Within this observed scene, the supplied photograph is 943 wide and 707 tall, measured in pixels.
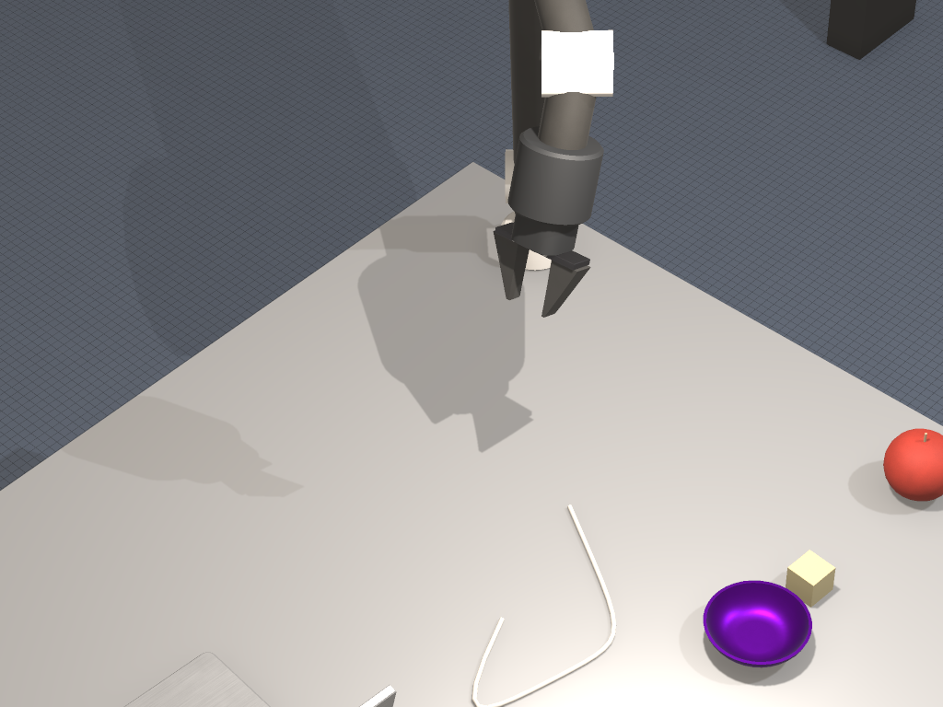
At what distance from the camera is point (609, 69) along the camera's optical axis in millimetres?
1855

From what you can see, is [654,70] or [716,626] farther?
[654,70]

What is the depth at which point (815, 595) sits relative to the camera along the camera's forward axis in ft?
6.616

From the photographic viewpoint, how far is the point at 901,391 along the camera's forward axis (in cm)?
325.2

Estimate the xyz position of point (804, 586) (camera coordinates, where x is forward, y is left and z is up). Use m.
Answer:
(2.015, -0.301, -0.211)

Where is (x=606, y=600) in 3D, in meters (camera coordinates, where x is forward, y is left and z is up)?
(2.033, -0.123, -0.225)

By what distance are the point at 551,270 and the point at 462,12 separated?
210.1cm

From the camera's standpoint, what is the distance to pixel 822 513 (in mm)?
2107

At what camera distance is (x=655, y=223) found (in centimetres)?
354.0

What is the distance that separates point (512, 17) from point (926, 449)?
558mm

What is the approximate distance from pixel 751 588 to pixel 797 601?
0.044 metres

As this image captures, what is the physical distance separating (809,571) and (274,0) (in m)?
2.265

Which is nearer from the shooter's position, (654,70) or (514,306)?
(514,306)

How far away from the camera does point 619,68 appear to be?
3.840 meters

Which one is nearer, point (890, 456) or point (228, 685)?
point (228, 685)

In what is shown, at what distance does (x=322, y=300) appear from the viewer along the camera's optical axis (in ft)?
7.687

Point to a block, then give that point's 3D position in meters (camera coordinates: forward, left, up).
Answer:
(810, 578), at (2.009, -0.306, -0.203)

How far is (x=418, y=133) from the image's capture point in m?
3.725
